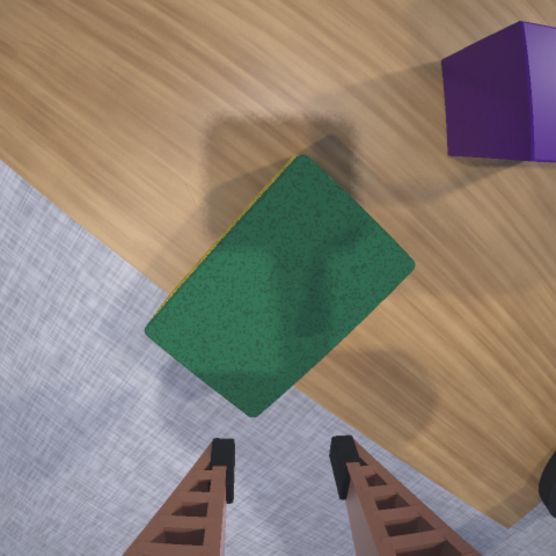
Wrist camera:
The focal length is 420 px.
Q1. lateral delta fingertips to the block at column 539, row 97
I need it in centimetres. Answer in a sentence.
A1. The horizontal offset in the image from the tool tip to the block at column 539, row 97 is 8.0 centimetres to the right.

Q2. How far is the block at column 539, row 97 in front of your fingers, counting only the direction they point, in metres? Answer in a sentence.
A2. To be level with the block at column 539, row 97, the gripper must still advance 0.021 metres.

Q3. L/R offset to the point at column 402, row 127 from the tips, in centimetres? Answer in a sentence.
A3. With respect to the gripper tips, the lateral displacement of the point at column 402, row 127 is 6.0 centimetres to the right.

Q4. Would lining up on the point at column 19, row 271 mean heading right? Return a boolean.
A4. false

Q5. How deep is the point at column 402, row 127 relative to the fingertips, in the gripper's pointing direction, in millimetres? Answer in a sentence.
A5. The approach-axis offset between the TCP and the point at column 402, row 127 is 95 millimetres.

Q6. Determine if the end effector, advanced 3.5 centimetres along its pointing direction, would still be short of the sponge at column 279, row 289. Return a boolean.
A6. true

